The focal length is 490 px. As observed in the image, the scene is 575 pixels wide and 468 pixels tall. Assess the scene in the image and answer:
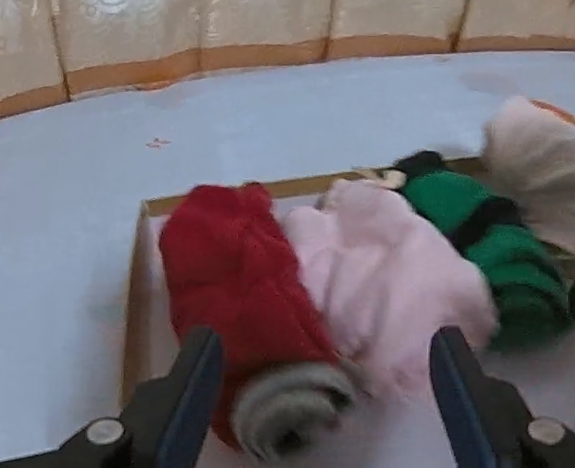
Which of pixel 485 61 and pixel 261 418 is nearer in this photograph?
pixel 261 418

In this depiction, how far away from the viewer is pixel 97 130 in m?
0.45

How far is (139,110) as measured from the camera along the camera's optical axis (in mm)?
476

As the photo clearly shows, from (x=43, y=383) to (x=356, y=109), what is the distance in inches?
14.33

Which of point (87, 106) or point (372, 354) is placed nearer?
point (372, 354)

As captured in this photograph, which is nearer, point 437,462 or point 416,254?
point 437,462

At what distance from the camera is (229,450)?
0.632ft

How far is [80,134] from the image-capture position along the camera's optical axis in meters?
0.44

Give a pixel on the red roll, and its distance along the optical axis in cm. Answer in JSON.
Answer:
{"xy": [243, 284], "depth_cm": 20.5}

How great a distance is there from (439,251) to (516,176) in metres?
0.09

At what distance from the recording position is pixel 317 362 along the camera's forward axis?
171 mm

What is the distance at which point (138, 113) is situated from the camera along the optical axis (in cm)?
46.8

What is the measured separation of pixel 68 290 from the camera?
273 mm

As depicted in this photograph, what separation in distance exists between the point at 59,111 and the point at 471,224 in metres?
0.46

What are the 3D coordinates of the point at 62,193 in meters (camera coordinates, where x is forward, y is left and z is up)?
(0.357, 0.181, 0.030)

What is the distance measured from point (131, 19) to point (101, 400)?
1.344 feet

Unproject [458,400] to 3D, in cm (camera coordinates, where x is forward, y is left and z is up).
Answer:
(8.9, -3.4, -3.4)

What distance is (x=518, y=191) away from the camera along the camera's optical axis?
10.46 inches
